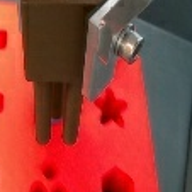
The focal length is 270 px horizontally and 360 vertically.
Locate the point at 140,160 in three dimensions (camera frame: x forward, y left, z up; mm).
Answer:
(283, -44, -50)

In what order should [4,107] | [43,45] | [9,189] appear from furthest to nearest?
[4,107], [9,189], [43,45]

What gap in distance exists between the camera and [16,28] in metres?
0.325

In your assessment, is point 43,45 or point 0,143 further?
point 0,143

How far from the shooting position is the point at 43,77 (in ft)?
0.474

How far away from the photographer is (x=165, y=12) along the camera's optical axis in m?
0.436

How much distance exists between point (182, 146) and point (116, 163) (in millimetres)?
124

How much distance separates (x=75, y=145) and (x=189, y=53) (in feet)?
0.811

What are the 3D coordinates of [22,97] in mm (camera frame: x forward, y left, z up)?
(285, 81, -1)

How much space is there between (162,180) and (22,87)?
18.6cm

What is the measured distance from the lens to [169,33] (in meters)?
0.449

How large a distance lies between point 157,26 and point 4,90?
270 millimetres

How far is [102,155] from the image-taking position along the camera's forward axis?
27.6 centimetres

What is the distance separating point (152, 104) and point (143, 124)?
0.082 m

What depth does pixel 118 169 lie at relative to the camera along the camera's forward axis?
0.277m

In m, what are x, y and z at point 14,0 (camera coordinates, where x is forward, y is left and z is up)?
(0.415, 0.132, 0.116)

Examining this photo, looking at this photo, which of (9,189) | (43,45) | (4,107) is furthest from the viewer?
(4,107)

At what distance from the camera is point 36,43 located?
0.430 ft

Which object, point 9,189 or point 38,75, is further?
point 9,189

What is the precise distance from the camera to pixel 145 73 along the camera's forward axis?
1.321 ft

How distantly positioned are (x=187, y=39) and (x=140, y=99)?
17.5cm

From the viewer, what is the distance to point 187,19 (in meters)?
0.433
